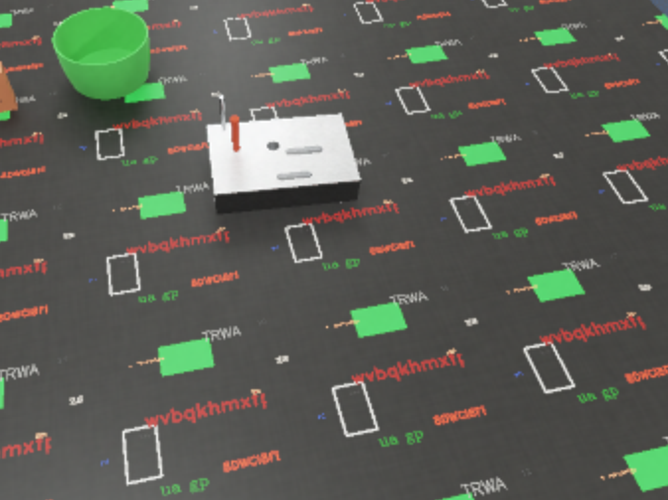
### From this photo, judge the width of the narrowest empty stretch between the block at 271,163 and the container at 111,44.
15.6 centimeters

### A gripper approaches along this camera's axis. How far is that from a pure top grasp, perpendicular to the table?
36°

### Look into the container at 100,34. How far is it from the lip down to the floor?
6.5 centimeters

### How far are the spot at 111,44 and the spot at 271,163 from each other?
37.8 centimeters

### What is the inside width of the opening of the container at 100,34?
13.1 centimeters

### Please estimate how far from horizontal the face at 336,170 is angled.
1°

